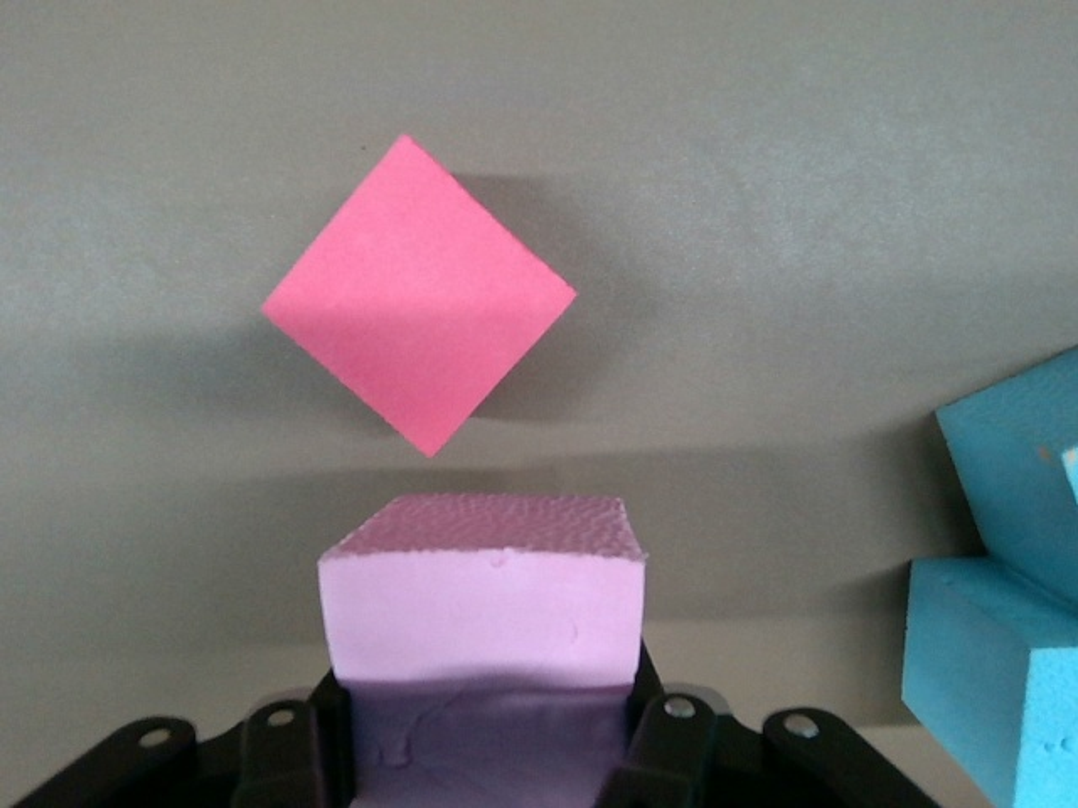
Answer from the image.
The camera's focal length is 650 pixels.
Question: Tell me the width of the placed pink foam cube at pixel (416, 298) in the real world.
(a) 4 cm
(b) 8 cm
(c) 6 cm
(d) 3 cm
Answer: c

